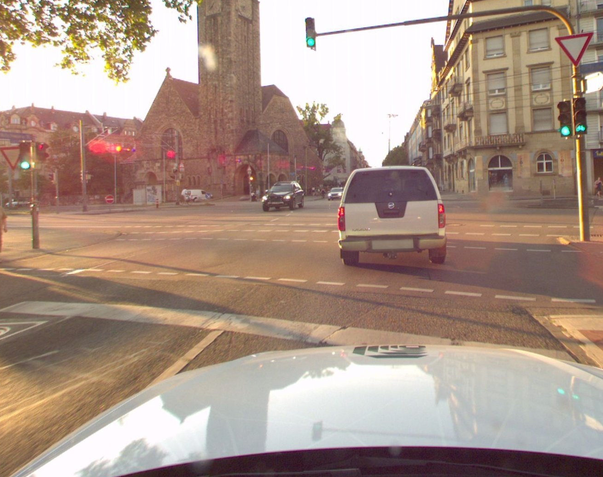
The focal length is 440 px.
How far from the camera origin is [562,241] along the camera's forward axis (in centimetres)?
919

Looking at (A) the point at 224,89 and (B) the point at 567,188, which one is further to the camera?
(A) the point at 224,89

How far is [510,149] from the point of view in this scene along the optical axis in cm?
3681

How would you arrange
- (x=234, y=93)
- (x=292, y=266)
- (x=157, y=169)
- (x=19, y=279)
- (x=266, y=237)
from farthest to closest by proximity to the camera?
1. (x=157, y=169)
2. (x=234, y=93)
3. (x=266, y=237)
4. (x=19, y=279)
5. (x=292, y=266)

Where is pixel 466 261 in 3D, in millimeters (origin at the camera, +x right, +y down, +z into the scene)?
(2937, 424, 7617)

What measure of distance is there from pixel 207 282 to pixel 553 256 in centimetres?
597

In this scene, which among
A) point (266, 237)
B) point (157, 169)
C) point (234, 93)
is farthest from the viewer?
point (157, 169)

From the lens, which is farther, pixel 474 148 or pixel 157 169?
pixel 157 169

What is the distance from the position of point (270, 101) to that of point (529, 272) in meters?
77.1

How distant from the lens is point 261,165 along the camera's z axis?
67.0 m

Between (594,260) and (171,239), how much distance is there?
12.0 m

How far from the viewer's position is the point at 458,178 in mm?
49126

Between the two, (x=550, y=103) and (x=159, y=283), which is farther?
(x=550, y=103)

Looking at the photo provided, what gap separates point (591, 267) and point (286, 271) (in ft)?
16.3

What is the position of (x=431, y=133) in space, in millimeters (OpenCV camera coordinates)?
(22253, -17458, 72023)

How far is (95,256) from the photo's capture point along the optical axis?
39.3 ft

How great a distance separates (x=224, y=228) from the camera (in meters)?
17.4

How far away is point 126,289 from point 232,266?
1.86m

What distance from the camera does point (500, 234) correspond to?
36.0ft

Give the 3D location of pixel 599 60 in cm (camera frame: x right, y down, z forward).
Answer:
(649, -378, 835)

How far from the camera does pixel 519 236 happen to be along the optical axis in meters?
10.4

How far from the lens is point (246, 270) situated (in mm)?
8286

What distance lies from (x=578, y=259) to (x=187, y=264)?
736 cm
